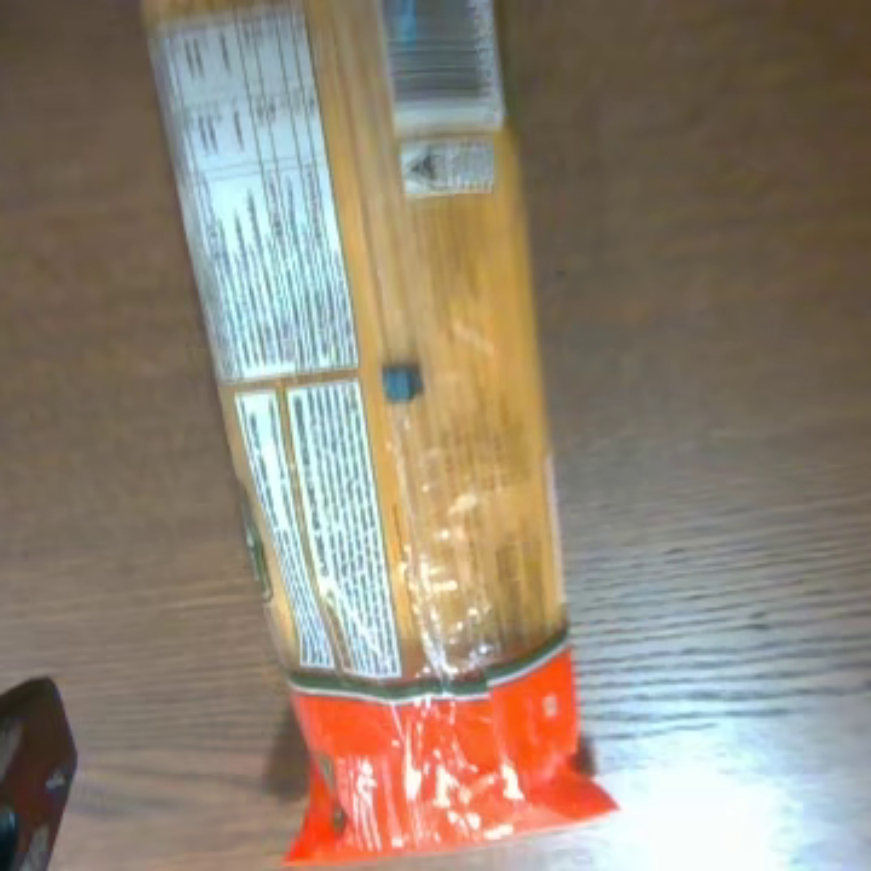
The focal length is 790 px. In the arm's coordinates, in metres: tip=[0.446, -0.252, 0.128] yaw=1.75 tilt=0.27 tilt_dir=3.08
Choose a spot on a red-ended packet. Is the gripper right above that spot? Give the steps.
Red-ended packet: at (330, 95)
Spot straight below the gripper: (461, 505)
Offset right in the picture ~ -0.030 m
Offset up in the picture ~ 0.097 m
Picture right, in the arm's axes = (cos(yaw), sin(yaw)) = (cos(1.75), sin(1.75)) = (-0.178, 0.984)
Picture up, in the arm's axes = (-sin(yaw), cos(yaw)) = (-0.984, -0.178)
Move = offset right * picture right + offset up * picture up = -0.030 * (-0.178, 0.984) + 0.097 * (-0.984, -0.178) = (-0.090, -0.047) m
Target = tip + move = (0.446, -0.252) + (-0.090, -0.047) = (0.356, -0.299) m
Length of the move = sqrt((-0.090)**2 + (-0.047)**2) = 0.102 m
Lined up (within 0.02 m)? 0.102 >= 0.02, so no
